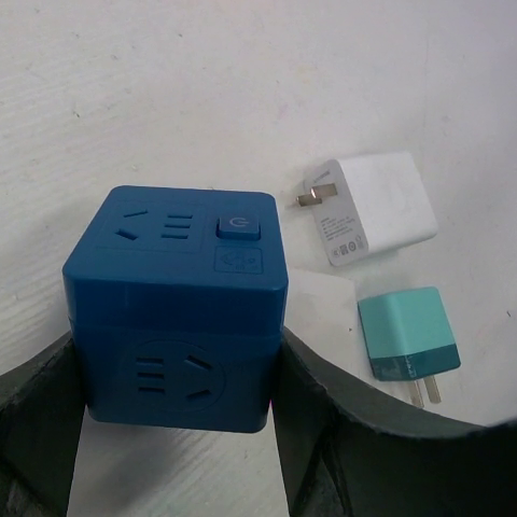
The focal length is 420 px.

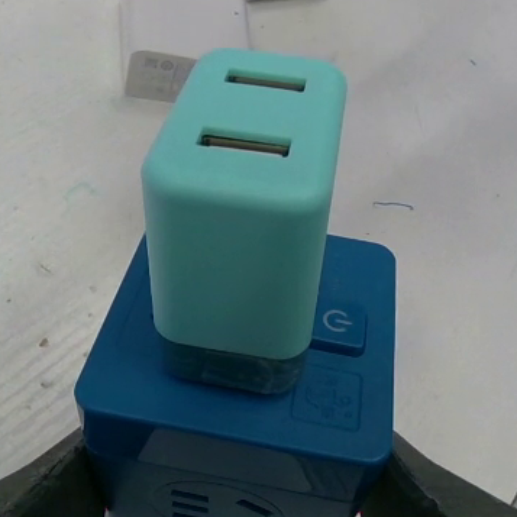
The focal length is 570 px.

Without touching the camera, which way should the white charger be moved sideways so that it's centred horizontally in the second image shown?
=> right
